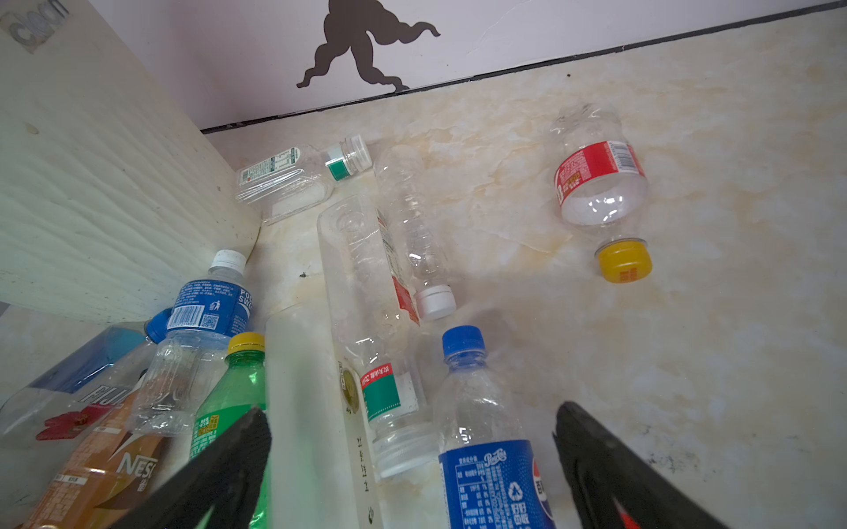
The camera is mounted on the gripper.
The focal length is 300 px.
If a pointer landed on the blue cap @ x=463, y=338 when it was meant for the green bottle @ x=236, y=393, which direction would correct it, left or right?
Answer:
left
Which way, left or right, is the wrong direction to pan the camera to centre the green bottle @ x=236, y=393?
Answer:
right
